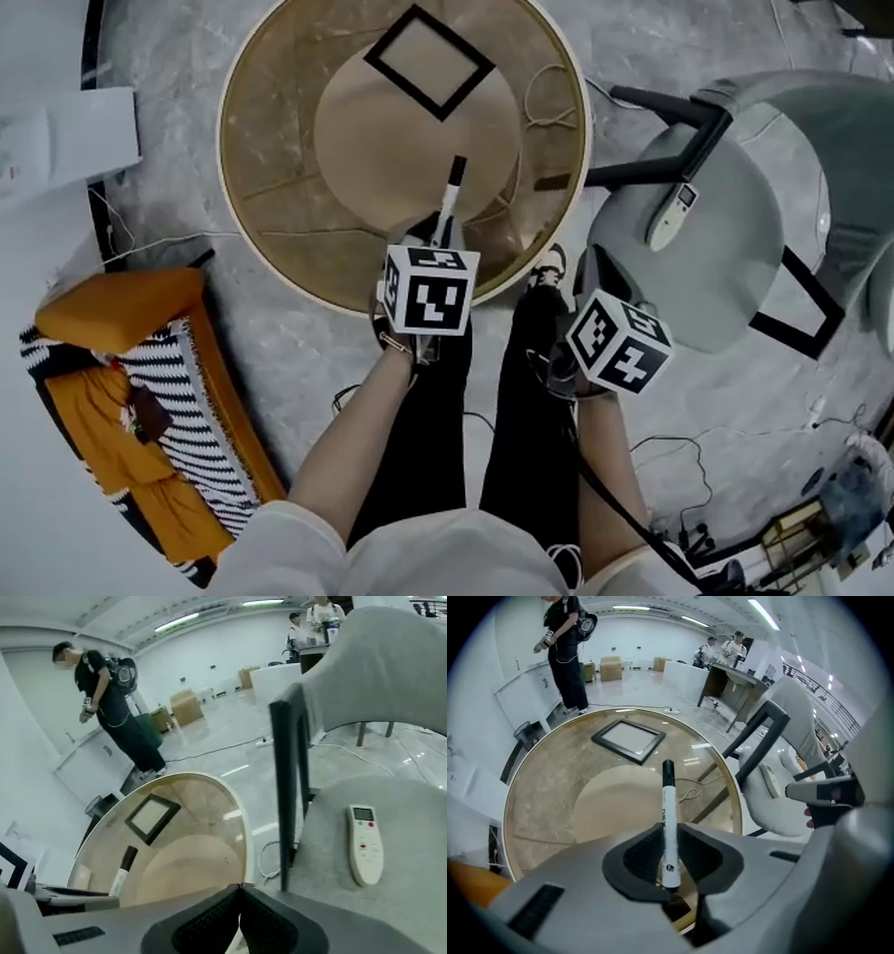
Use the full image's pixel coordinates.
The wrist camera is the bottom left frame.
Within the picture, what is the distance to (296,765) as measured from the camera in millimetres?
160

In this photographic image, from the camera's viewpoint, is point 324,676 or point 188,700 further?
point 188,700

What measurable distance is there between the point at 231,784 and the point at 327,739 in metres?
0.92

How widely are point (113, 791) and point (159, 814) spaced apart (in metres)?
1.49

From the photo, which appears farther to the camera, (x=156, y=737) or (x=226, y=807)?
(x=156, y=737)

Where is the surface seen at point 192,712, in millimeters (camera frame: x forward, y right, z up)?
(3365, -679, 1368)

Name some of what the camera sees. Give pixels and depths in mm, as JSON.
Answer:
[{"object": "white remote", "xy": [364, 844], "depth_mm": 135}]

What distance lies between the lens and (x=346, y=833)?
0.18 m

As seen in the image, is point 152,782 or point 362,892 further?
point 152,782

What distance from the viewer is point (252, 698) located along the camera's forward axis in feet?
11.15

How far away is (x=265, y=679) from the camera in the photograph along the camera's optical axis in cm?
267.3

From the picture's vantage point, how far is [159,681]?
4.86m

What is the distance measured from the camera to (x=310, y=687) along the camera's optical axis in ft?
0.66

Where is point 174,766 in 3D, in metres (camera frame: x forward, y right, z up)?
(1.798, -0.559, 0.109)

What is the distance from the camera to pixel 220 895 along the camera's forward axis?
0.245 ft

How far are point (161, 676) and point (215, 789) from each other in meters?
5.92

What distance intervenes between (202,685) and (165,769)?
4548mm

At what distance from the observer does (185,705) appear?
10.743ft
